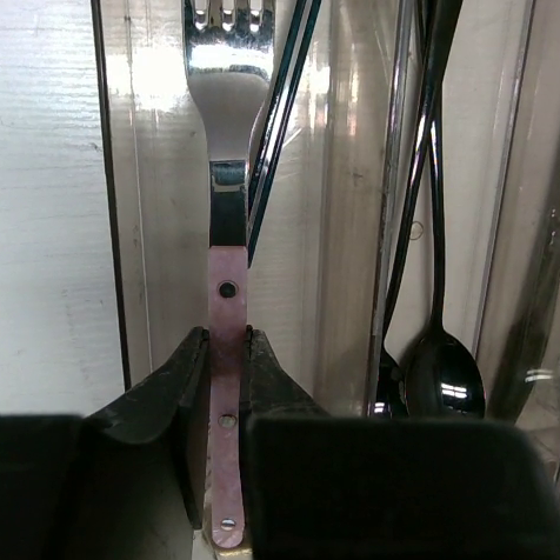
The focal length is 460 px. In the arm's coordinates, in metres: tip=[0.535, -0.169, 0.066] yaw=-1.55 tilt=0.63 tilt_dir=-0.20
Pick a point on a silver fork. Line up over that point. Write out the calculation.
Silver fork: pixel (227, 32)
Where the gripper would land: (229, 338)
Error right in the image ~ 0.001 m
Error up in the image ~ 0.090 m
Image right, in the arm's axes = (cos(yaw), sin(yaw)) = (cos(-1.55), sin(-1.55)) = (0.021, -1.000)
Image up, in the arm's axes = (-sin(yaw), cos(yaw)) = (1.000, 0.021)
Move = error right * image right + error up * image up = 0.001 * (0.021, -1.000) + 0.090 * (1.000, 0.021) = (0.090, 0.001) m
Target = tip + move = (0.535, -0.169) + (0.090, 0.001) = (0.625, -0.168) m
Distance to move = sqrt(0.090**2 + 0.001**2) = 0.090 m
Already lined up (within 0.02 m)? 0.090 >= 0.02, so no
